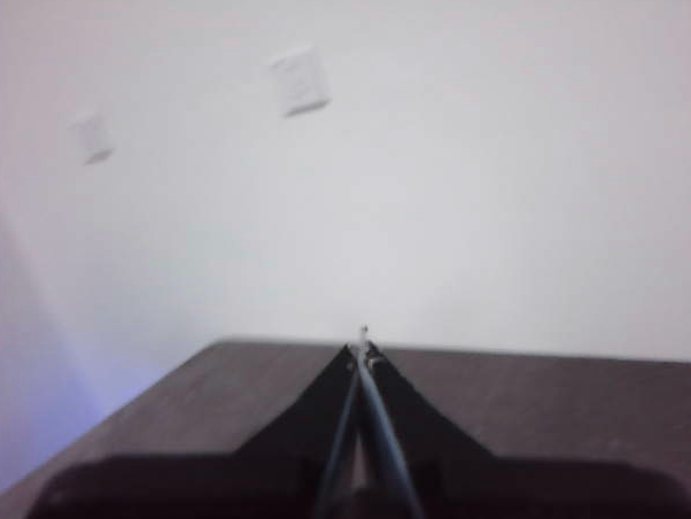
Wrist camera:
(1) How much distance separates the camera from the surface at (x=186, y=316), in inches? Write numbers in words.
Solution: forty-nine inches
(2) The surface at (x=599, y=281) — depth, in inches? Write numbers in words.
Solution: thirty inches
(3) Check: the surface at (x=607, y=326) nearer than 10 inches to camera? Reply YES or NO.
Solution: NO
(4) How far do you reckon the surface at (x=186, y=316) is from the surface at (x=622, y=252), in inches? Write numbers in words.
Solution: thirty-seven inches
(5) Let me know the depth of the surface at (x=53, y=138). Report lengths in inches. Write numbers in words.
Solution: forty-seven inches
